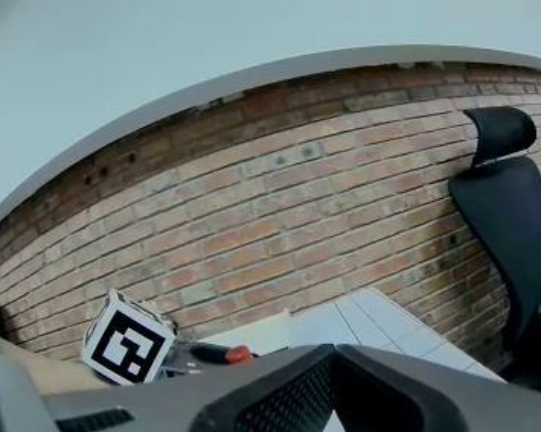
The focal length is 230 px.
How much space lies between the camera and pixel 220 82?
605 millimetres

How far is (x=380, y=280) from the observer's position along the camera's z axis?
2.101 ft

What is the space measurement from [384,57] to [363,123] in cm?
23.6

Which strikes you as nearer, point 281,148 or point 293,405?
point 293,405

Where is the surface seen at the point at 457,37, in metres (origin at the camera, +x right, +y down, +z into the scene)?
(0.599, -0.660, 0.525)

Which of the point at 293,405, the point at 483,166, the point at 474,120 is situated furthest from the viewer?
the point at 483,166

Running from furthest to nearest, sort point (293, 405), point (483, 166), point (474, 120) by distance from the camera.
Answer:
1. point (483, 166)
2. point (474, 120)
3. point (293, 405)

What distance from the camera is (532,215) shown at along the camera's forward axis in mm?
454

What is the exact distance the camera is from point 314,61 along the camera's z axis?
595 mm

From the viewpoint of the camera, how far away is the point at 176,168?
72.2 centimetres

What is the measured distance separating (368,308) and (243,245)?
0.39 meters

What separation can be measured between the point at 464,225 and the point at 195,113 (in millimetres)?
981

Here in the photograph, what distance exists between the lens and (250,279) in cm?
68.0

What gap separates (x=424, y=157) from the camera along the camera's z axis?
2.131 feet

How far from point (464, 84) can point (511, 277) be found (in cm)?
76.7

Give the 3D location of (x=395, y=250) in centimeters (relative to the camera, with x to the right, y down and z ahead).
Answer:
(38.7, 10.6, 64.1)

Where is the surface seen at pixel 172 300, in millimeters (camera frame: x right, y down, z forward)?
(-313, 256, 699)

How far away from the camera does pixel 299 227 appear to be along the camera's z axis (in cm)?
67.6

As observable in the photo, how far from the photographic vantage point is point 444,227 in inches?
24.68

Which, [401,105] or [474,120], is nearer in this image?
[474,120]

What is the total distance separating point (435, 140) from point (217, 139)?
72.4 cm

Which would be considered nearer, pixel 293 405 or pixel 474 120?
pixel 293 405

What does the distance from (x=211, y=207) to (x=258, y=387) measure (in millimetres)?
669
